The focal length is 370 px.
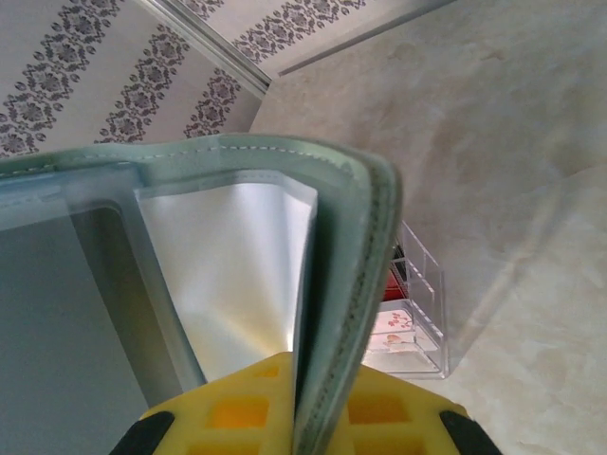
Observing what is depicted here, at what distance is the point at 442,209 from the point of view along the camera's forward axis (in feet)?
1.19

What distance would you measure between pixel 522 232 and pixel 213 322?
280 mm

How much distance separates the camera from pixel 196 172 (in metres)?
0.09

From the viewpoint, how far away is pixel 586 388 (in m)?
0.23

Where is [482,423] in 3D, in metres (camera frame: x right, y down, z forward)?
(0.127, 0.137, 0.263)

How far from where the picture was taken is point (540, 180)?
0.30 meters

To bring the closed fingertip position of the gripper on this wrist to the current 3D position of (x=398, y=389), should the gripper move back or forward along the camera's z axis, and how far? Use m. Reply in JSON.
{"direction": "back", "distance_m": 0.022}

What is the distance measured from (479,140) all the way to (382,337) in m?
0.21

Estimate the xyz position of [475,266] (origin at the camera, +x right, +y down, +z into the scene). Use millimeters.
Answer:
(145, 30, 314)

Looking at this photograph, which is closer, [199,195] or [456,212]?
[199,195]

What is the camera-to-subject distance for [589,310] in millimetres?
246

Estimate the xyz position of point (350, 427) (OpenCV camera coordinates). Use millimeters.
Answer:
(7, 31, 59)

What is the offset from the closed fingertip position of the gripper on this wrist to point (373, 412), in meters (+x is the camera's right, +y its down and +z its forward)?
(0.013, -0.001, -0.022)

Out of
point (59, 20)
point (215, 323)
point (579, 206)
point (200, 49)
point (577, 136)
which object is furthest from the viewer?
point (200, 49)

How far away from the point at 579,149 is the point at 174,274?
32.6 cm

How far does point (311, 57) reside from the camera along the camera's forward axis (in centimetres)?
72.2

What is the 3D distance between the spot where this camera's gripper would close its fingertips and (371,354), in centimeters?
27.5

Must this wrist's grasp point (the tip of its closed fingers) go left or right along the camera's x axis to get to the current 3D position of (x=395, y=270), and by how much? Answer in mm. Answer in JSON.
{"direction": "right", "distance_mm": 74}

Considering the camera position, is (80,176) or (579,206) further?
(579,206)

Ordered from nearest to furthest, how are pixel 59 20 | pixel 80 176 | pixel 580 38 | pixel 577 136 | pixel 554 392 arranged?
pixel 80 176 → pixel 554 392 → pixel 577 136 → pixel 580 38 → pixel 59 20

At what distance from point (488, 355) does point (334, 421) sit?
0.27 meters

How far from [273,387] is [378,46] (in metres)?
0.59

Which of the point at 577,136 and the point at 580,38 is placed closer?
the point at 577,136

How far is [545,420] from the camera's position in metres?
0.24

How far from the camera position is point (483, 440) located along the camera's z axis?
0.06 metres

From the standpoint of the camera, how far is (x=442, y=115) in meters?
0.41

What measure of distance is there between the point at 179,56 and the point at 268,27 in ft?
0.65
